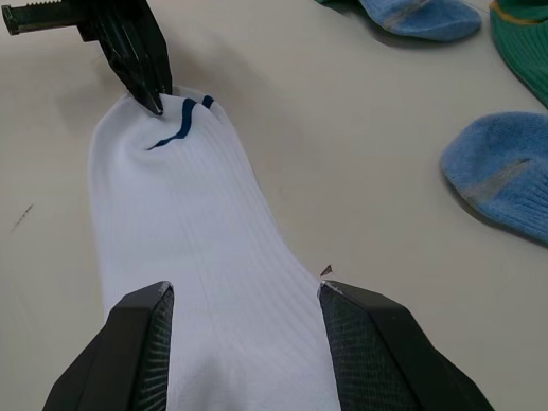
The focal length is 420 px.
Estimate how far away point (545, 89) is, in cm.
25.4
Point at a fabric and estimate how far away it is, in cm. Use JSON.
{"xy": [497, 163], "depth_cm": 21.2}
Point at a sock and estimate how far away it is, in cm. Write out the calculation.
Location: (429, 19)
Opposite edges: (373, 20), (480, 20)
Size in pixels = 480 - 373 = 107 px
True size ≈ 8.0 cm
Distance = focal length * true size / size in pixels = 420 * 8.0 / 107 = 31.4 cm
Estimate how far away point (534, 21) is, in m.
0.308
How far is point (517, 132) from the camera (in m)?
0.220
